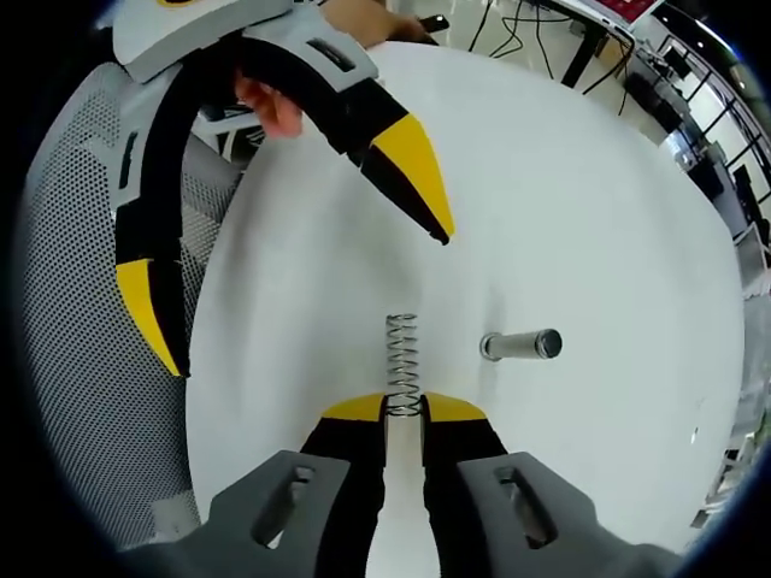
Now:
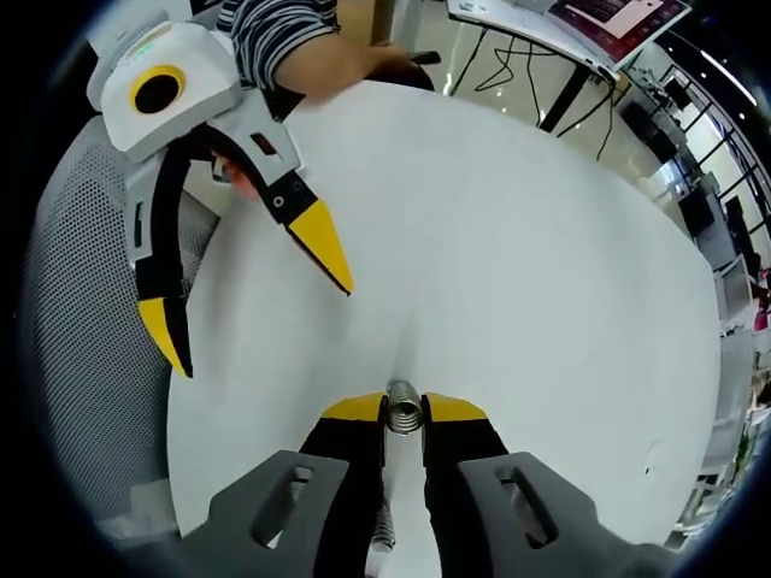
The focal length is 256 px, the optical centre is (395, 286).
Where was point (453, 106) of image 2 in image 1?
[480, 63]
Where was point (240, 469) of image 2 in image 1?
hidden
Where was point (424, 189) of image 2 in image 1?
[475, 134]
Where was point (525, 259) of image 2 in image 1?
[585, 204]
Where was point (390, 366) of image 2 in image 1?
[476, 323]
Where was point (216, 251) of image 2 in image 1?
[235, 213]
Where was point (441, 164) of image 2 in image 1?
[485, 112]
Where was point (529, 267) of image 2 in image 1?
[590, 212]
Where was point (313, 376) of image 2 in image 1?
[381, 346]
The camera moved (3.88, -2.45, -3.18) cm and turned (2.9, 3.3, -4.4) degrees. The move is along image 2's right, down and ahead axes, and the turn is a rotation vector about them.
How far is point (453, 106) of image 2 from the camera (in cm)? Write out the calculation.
Match in image 1: (480, 63)
Lens distortion: too large to triangulate
Estimated depth ≈ 27.2 cm
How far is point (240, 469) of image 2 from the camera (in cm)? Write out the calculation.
Match in image 1: hidden, so can't triangulate
Estimated depth ≈ 13.1 cm
